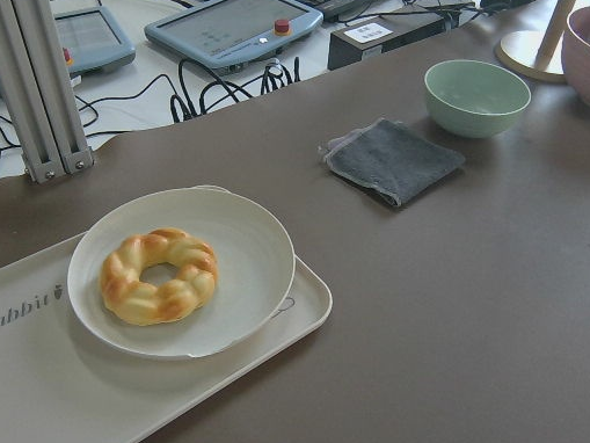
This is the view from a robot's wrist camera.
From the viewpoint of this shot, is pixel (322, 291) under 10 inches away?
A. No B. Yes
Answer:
A
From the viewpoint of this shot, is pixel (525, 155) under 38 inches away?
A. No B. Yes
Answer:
B
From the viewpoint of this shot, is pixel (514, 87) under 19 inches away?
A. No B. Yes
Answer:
A
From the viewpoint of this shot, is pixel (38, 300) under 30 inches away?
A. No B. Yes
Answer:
B
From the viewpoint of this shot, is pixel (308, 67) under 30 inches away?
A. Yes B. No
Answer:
B
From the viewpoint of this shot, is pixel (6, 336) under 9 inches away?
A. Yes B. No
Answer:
B
